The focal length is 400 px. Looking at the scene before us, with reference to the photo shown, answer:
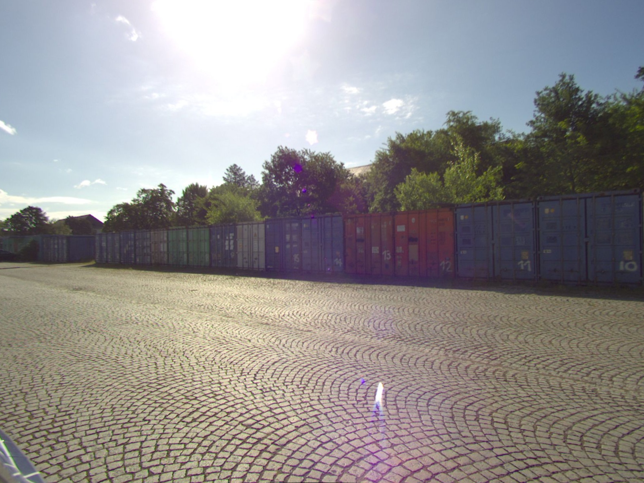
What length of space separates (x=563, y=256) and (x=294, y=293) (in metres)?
8.12

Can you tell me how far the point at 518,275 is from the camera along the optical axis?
12.7 meters

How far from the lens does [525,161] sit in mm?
28627

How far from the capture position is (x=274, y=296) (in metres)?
12.1

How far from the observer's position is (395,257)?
1553 cm

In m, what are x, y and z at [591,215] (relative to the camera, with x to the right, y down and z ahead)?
(7.64, -0.73, 11.47)

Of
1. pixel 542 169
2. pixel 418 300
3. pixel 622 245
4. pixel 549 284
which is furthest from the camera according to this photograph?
pixel 542 169

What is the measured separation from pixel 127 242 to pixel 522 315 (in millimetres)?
29563

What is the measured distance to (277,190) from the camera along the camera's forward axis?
48.6 meters

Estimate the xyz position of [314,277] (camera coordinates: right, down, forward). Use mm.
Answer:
(-364, 1576, 18305)

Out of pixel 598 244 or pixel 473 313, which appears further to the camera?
pixel 598 244

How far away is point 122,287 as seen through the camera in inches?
663

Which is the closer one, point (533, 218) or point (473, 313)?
point (473, 313)

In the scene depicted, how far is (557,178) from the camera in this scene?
2587 cm

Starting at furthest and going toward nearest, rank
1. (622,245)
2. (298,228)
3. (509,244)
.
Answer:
(298,228), (509,244), (622,245)

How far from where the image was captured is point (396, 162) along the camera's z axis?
39474mm

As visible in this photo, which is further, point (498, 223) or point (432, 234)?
point (432, 234)

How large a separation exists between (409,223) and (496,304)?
6087mm

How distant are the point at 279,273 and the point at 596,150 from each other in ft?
70.3

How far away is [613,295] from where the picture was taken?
1019 centimetres

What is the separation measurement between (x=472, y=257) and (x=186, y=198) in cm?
6510

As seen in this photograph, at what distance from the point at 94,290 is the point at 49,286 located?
4.02 m

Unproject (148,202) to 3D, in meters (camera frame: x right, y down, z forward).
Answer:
(-34.13, -7.51, 78.42)
